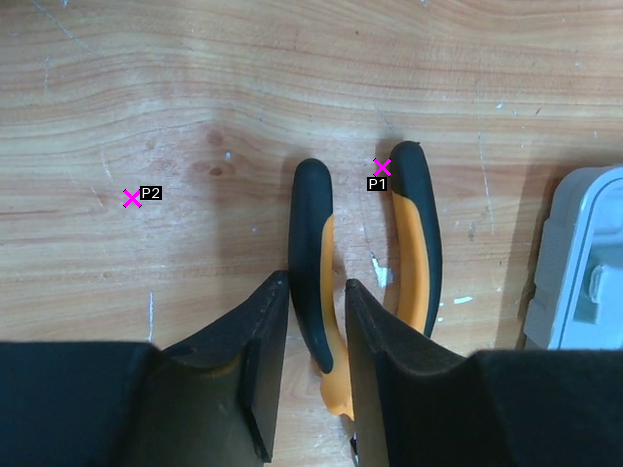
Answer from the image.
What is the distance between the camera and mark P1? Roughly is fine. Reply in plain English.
Roughly 14cm.
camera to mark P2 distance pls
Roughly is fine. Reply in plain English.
About 13cm from the camera.
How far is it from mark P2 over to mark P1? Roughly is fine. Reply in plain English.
9cm
